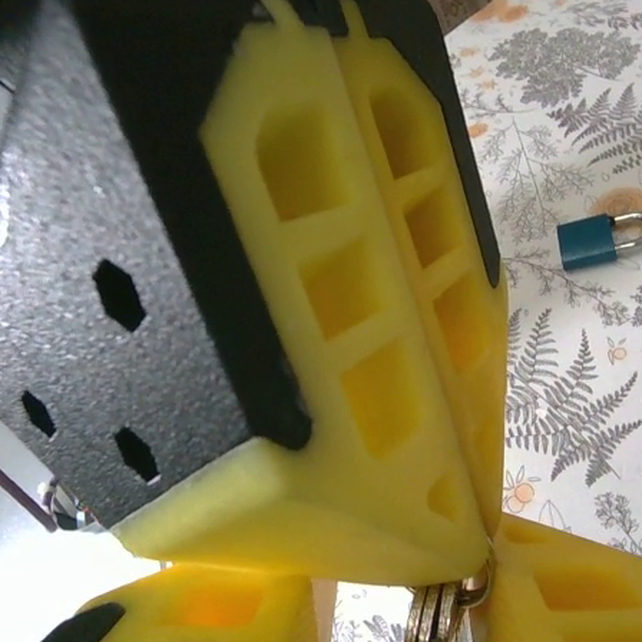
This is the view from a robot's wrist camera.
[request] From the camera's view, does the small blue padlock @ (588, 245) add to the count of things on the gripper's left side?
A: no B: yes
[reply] A: no
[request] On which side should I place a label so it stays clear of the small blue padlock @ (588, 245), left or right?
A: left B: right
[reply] A: left
